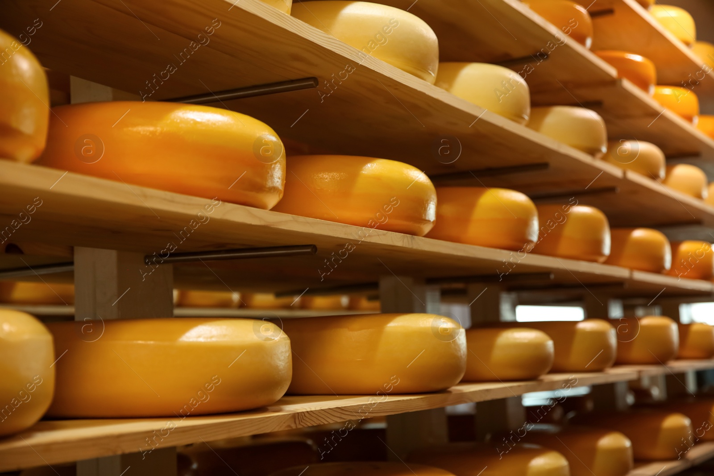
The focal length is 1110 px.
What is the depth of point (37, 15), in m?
1.534
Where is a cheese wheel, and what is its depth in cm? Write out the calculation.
Pixel: (170, 150)
Endpoints: (50, 130), (284, 169)
Size in the image = √((284 − 50)² + (169 − 130)²) = 237 px
Real size ≈ 32.2 cm
Depth = focal length × real size / size in the image = 1110 × 32.2 / 237 = 150.8 cm
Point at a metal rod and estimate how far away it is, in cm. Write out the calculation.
Pixel: (234, 254)
Endpoints: (143, 259), (316, 249)
Size in the image = √((316 − 143)² + (259 − 249)²) = 173 px
Real size ≈ 27.9 cm
Depth = focal length × real size / size in the image = 1110 × 27.9 / 173 = 179.0 cm
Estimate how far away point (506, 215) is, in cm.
216.2
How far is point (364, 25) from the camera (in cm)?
186.6
